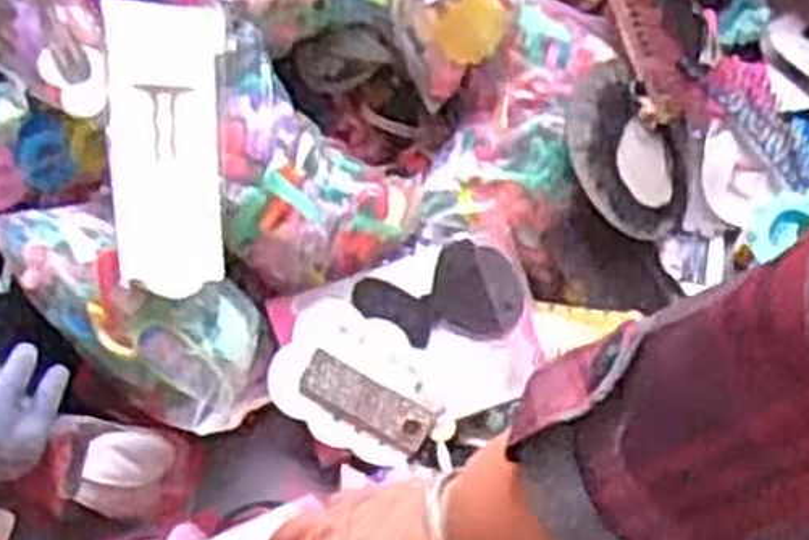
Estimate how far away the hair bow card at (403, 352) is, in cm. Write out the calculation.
Opposite edges: (273, 405), (531, 294)
Real span ~ 14.1 cm
Apparent span = sqrt((531 - 273)**2 + (405 - 294)**2) = 281 px
Focal length ~ 1240 px
Depth = focal length * real span / apparent span = 1240 * 14.1 / 281 = 62.2 cm
